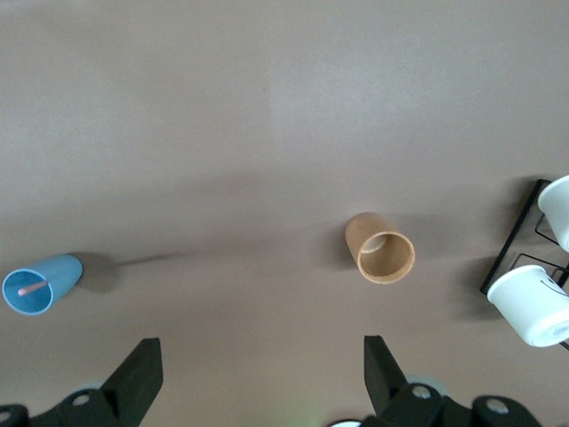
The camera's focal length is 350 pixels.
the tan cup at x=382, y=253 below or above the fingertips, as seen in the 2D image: above
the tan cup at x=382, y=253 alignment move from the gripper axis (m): 0.177 right / 0.053 down
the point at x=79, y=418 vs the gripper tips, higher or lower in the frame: lower
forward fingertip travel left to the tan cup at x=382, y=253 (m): 0.410
